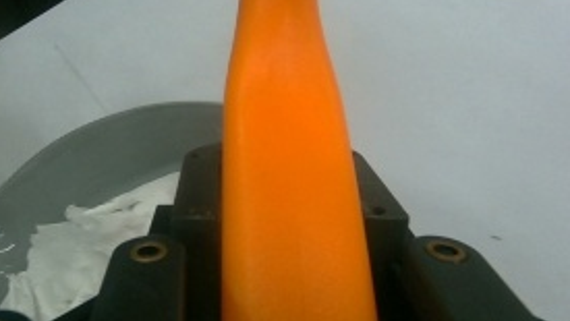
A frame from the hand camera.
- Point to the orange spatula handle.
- (x=287, y=177)
